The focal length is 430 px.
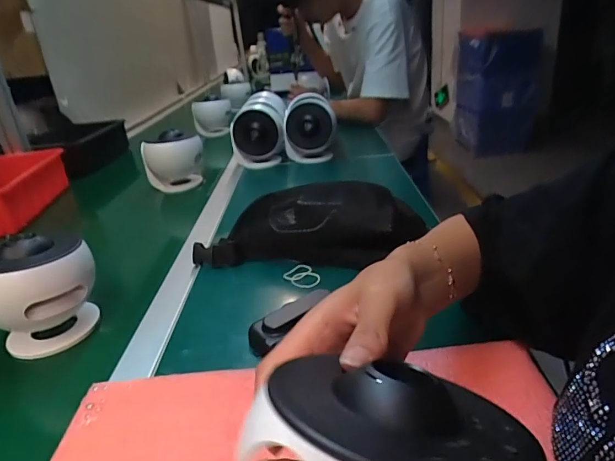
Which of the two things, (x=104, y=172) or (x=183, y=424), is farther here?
(x=104, y=172)

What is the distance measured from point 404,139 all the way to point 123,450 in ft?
4.102

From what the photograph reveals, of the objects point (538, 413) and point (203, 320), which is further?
point (203, 320)

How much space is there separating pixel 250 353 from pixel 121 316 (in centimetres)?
84.8

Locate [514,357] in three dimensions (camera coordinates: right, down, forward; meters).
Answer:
(0.178, 0.109, 0.367)

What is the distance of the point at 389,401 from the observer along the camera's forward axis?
0.154 metres

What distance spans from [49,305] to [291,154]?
637mm

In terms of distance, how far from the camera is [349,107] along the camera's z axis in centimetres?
121.8

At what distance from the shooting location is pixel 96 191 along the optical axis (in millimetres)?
1165

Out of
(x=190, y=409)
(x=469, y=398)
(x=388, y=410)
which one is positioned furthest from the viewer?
(x=190, y=409)

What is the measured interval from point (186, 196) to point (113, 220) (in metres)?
0.476

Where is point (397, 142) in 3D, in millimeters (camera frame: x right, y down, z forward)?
(291, -283, 1373)

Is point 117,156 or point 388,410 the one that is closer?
point 388,410

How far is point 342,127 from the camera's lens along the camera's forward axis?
1.187 meters

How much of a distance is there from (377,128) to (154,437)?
1.089 metres

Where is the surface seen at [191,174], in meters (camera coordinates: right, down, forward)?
(-0.251, -0.121, 0.923)

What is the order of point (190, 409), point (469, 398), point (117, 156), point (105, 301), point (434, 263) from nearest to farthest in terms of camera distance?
1. point (469, 398)
2. point (434, 263)
3. point (190, 409)
4. point (105, 301)
5. point (117, 156)

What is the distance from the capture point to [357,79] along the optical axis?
50.25 inches

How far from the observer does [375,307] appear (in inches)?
8.74

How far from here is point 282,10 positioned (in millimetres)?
1164

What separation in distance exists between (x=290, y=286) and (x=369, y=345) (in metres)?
0.317

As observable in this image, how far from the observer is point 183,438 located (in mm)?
321

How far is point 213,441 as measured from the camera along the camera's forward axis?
31.9 cm
